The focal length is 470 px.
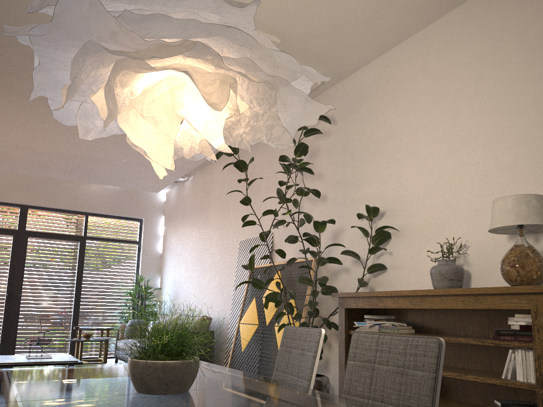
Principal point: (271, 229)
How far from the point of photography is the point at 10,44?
4431 millimetres

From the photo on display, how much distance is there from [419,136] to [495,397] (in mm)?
2192

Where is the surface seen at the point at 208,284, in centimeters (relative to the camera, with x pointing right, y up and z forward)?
(-104, -91, 781)

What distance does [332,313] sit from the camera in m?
4.47

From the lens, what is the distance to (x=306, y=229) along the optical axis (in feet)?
18.1

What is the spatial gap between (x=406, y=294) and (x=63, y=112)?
2.61 metres

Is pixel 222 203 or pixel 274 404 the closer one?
pixel 274 404

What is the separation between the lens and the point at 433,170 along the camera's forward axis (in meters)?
3.97

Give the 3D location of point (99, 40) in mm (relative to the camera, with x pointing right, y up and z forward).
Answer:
(-510, 562, 1396)

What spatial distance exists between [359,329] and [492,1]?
282cm

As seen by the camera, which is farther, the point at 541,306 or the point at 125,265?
the point at 125,265

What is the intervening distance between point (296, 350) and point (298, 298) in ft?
9.71

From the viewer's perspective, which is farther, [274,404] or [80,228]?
[80,228]

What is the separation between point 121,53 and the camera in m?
1.33

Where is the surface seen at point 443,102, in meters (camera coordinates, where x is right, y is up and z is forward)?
(1.45, 1.07, 3.97)

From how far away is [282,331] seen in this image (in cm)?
526

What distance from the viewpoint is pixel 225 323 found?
280 inches

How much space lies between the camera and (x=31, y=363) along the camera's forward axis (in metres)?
5.84

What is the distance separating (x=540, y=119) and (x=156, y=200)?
828 cm

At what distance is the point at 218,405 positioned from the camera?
4.44 ft

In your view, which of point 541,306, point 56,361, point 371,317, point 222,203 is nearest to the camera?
point 541,306

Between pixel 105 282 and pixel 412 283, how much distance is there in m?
7.28

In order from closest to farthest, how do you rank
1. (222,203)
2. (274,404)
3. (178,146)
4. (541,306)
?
(274,404) → (178,146) → (541,306) → (222,203)
